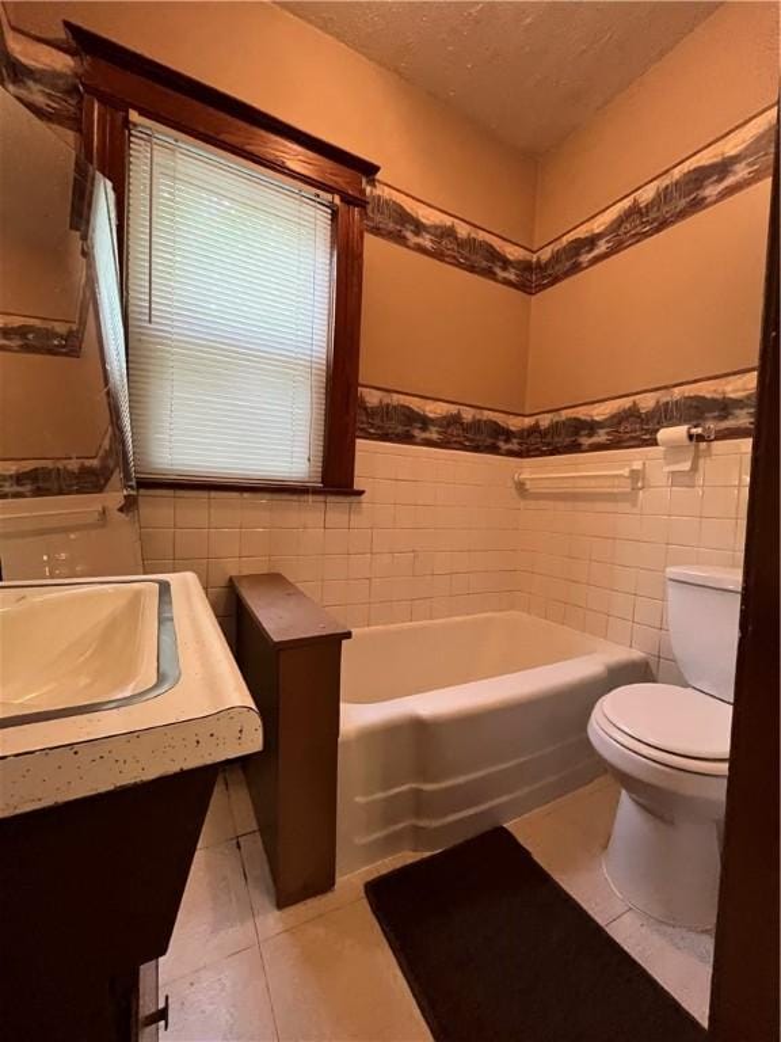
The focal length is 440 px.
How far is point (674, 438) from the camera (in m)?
1.660
